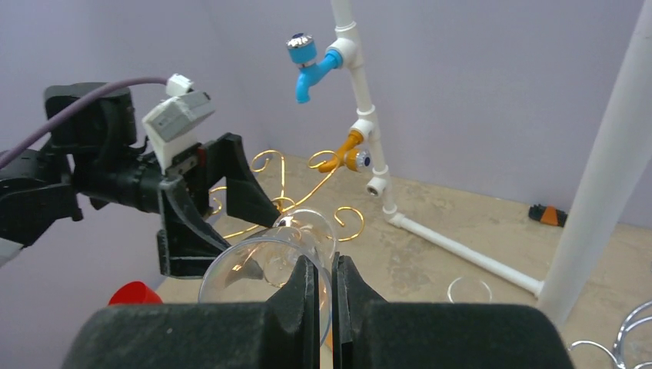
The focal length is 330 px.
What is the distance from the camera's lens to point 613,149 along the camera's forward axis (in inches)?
6.88

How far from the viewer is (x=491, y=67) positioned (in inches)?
23.52

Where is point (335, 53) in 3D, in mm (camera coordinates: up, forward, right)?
(199, 491, 5)

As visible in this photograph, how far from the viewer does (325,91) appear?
0.839 metres

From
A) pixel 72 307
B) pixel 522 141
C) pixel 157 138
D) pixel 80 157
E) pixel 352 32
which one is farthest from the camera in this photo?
pixel 72 307

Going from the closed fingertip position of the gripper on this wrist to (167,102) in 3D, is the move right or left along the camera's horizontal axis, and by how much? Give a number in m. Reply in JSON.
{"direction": "left", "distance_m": 0.137}

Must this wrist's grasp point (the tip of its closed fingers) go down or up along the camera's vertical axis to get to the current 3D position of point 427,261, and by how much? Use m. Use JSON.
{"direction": "down", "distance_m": 0.123}

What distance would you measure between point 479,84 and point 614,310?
463 millimetres

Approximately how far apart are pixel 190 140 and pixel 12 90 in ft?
1.651

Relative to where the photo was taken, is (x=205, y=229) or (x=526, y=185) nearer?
(x=205, y=229)

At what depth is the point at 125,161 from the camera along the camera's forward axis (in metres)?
0.330

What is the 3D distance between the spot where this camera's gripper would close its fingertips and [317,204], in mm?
777

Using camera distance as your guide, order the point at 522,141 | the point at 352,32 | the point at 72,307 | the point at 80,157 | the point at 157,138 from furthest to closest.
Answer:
the point at 72,307 → the point at 522,141 → the point at 352,32 → the point at 80,157 → the point at 157,138

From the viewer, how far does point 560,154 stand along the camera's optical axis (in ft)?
2.104

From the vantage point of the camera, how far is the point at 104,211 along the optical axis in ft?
2.421

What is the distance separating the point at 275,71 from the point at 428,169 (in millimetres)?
473

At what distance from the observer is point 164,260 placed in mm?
304

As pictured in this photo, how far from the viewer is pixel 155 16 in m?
0.741

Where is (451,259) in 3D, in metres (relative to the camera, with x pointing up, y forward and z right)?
(-0.152, 0.711, 0.256)

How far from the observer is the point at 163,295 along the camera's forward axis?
0.833 m

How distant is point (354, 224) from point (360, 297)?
0.751 metres

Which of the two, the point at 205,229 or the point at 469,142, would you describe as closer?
the point at 205,229

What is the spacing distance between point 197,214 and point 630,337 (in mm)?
691

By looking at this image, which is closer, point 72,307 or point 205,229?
point 205,229

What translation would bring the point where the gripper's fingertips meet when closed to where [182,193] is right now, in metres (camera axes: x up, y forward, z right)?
(0.032, 0.142, -0.127)

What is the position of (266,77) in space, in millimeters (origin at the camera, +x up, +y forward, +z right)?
(303, 911, -179)

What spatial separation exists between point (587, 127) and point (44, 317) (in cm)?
111.9
